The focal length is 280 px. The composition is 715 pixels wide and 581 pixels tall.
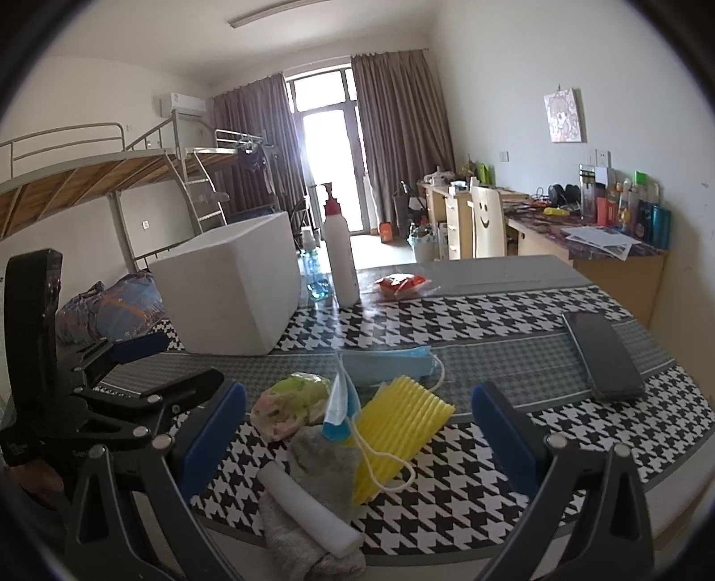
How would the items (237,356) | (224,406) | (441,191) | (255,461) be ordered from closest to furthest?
(224,406), (255,461), (237,356), (441,191)

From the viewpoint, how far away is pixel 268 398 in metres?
0.23

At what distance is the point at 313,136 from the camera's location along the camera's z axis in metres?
3.41

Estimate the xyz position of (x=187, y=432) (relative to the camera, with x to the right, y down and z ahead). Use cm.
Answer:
(-5.4, 4.1, 6.8)

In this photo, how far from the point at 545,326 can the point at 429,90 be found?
12.925ft

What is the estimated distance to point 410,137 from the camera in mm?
3184

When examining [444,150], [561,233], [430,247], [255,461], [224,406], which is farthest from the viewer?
[444,150]

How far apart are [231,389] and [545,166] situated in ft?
6.18

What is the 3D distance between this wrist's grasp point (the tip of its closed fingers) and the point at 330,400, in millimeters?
105

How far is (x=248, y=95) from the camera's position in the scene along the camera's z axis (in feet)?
9.64

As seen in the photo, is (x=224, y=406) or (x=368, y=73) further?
(x=368, y=73)

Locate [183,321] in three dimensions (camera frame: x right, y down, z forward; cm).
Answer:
(-25.9, 2.4, 34.7)

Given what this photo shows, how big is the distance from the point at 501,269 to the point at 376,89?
373.3cm

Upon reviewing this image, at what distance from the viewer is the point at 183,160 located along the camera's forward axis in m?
1.61

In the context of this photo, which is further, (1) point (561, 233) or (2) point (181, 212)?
(2) point (181, 212)

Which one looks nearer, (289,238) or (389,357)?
(389,357)

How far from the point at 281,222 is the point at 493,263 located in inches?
16.66

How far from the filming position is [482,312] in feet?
1.20

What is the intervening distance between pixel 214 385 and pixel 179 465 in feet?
0.28

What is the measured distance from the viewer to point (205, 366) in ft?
1.14

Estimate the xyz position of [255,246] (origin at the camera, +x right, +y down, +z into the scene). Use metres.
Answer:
(-0.132, -0.075, 0.330)

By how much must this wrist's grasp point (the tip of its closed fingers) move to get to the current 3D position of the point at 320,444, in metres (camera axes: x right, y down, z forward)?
(-0.030, 0.071, 0.061)

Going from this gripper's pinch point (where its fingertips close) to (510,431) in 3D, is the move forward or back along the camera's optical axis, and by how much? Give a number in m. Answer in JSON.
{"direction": "back", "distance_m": 0.057}

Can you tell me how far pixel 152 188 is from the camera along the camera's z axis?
7.327 ft

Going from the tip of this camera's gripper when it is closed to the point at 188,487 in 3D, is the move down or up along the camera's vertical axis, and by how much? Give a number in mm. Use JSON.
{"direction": "down", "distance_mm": 17}

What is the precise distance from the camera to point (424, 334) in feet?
1.13

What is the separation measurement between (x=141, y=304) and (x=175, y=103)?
291.9 cm
